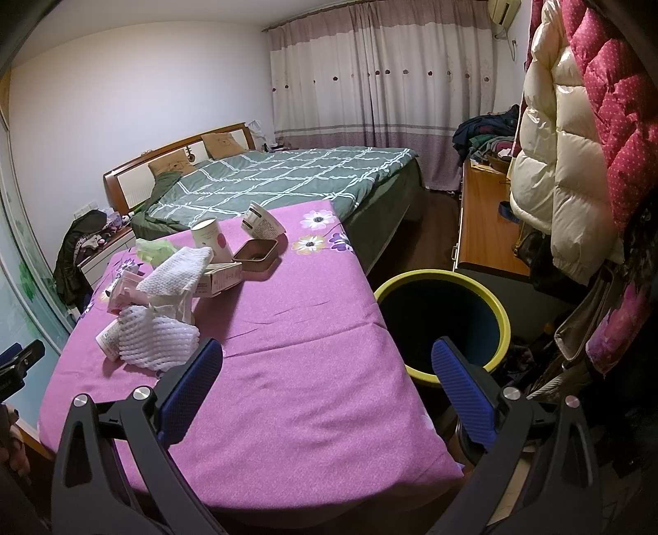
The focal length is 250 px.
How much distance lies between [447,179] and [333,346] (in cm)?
288.8

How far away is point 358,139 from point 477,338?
3028mm

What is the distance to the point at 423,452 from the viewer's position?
166 mm

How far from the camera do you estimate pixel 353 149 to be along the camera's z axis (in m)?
2.184

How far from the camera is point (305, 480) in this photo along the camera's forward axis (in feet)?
0.512

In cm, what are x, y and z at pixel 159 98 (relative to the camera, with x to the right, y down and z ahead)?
(-172.1, -176.2, 172.2)

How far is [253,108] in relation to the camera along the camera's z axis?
2823mm

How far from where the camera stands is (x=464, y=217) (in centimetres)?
88.5

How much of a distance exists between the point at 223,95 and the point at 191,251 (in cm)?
313.5

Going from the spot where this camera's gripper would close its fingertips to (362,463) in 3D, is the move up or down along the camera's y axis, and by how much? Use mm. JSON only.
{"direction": "down", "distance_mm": 126}

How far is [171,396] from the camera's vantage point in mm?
67

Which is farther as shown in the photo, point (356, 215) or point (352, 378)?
point (356, 215)

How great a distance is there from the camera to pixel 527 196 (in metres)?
0.347

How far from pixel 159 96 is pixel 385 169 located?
2398mm

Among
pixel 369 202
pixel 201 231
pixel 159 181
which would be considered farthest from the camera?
pixel 159 181

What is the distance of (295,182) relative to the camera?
148.3 centimetres

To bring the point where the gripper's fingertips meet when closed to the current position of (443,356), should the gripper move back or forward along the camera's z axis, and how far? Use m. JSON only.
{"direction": "back", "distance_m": 0.030}

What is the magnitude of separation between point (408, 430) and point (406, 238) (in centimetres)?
193.7

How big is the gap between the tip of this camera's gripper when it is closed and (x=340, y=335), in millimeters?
167

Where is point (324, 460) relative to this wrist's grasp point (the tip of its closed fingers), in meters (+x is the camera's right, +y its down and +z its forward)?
(-0.003, 0.126, 0.043)

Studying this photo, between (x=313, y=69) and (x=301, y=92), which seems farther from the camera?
(x=301, y=92)

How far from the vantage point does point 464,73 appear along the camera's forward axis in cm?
181.2

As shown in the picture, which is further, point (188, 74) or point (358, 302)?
point (188, 74)

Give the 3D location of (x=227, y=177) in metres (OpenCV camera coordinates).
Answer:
(-0.884, -0.824, 2.028)

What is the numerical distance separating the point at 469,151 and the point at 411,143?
3.068 ft

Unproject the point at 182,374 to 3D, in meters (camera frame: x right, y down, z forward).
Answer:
(-0.054, 0.039, 0.078)

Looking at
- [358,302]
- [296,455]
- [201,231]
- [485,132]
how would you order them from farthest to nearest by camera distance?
[485,132] → [201,231] → [358,302] → [296,455]
